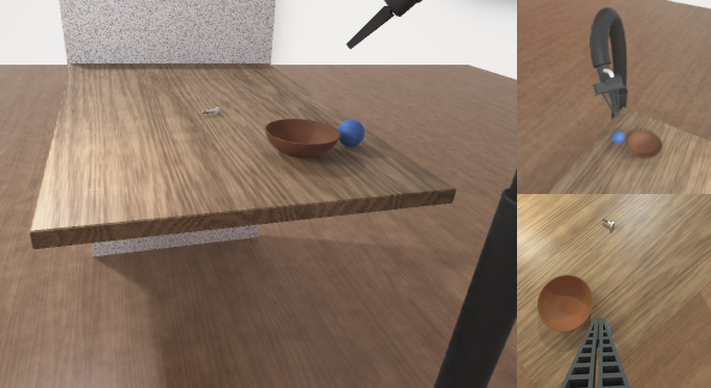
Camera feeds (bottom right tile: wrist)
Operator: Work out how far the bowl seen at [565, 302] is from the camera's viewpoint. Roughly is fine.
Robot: 361 millimetres
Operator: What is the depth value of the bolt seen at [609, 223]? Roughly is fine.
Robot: 400 millimetres
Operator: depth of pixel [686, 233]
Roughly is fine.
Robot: 400 millimetres
